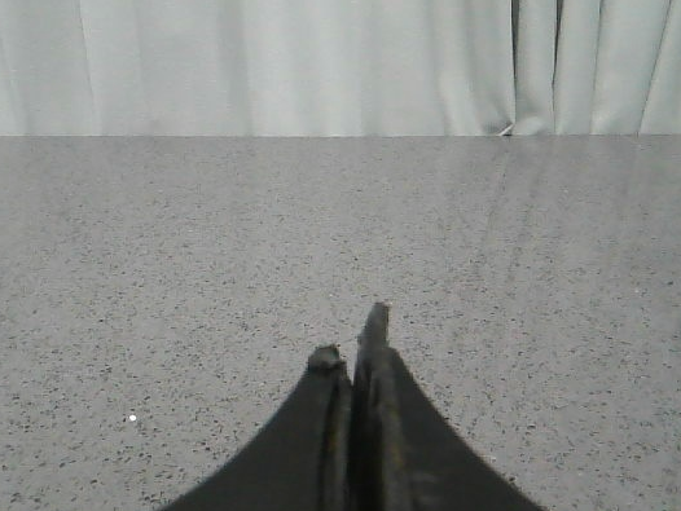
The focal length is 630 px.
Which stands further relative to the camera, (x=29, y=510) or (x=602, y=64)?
(x=602, y=64)

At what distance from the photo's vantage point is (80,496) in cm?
30.8

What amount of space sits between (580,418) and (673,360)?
96 mm

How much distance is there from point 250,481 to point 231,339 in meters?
0.354

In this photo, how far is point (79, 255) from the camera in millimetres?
523

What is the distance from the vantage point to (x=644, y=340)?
16.66 inches

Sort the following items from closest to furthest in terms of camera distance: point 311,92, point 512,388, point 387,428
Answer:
point 387,428
point 512,388
point 311,92

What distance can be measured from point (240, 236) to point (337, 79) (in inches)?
12.69

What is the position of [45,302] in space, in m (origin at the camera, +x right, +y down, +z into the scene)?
(-0.207, 0.033, 0.459)

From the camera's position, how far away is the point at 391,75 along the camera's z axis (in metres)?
0.794

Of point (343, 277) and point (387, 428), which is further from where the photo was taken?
point (343, 277)

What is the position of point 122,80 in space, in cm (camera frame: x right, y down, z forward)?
(-25.9, -20.8, 76.7)

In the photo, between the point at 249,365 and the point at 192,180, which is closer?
the point at 249,365

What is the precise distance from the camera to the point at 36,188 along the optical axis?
64.6cm

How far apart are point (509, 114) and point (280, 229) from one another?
0.408m

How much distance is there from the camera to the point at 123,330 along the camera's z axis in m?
0.429

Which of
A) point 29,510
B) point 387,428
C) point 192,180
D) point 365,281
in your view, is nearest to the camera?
point 387,428

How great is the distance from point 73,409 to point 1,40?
55.5cm

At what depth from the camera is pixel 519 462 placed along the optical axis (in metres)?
0.326

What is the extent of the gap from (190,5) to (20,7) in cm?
18.6

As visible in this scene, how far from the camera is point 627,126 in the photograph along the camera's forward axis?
0.849 metres

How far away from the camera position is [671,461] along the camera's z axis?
0.328 meters

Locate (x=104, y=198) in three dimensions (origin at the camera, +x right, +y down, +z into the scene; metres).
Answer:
(-0.228, -0.055, 0.626)
